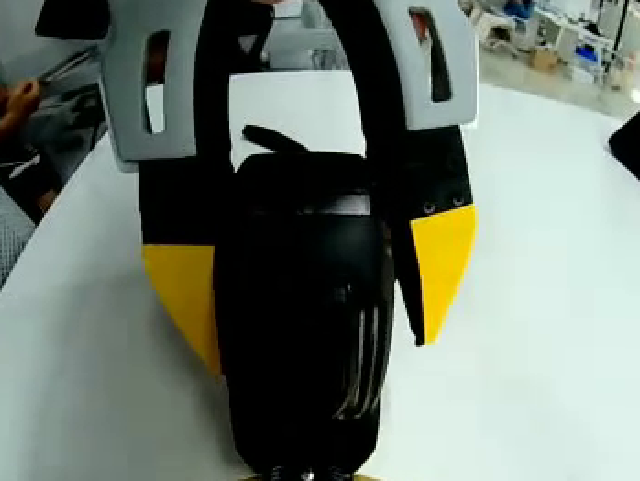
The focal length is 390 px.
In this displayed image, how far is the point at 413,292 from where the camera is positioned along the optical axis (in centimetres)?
11.4

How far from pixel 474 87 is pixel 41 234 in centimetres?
27.6

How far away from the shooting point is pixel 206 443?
129 millimetres

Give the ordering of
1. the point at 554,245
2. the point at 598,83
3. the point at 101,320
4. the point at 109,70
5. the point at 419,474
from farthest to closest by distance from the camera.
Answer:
the point at 598,83, the point at 554,245, the point at 101,320, the point at 419,474, the point at 109,70

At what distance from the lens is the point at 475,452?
0.127m

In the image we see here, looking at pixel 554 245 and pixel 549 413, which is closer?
pixel 549 413

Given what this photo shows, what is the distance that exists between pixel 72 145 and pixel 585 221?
147.2cm

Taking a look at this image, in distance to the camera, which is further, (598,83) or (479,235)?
(598,83)

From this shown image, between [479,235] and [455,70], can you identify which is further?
[479,235]

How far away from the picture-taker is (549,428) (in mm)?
131

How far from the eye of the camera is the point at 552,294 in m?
0.190

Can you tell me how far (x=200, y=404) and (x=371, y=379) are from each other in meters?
0.086

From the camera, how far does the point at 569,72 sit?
316.9 cm

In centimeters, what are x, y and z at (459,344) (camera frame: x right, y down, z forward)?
(6.5, 4.7, 16.7)

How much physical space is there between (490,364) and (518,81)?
3.280 meters

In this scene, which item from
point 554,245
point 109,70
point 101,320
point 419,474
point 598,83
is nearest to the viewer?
point 109,70

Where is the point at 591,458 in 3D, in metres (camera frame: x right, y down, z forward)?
(0.119, 0.088, 0.117)

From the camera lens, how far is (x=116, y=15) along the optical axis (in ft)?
0.259

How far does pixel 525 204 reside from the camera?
25.5 centimetres

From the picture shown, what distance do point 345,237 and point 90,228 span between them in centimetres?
21.3

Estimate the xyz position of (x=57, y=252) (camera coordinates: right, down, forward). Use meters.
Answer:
(-0.170, 0.003, 0.212)

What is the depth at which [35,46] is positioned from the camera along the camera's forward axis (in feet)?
4.859

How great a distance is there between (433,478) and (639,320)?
16.4 centimetres
